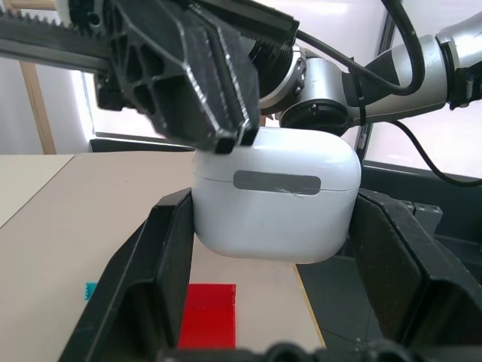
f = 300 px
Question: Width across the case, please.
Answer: approximately 4.8 centimeters

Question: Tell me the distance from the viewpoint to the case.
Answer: approximately 8.5 centimeters

